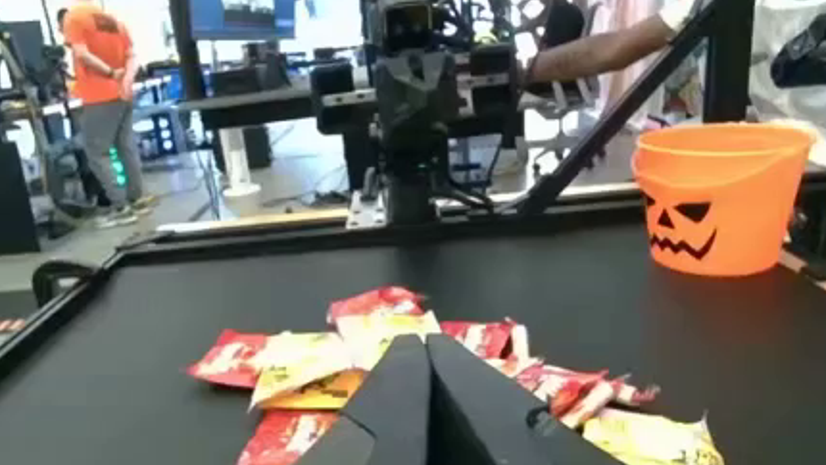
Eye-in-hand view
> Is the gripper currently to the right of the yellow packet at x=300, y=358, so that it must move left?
yes
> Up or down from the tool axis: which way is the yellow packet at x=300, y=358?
down
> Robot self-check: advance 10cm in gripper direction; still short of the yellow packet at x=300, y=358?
yes
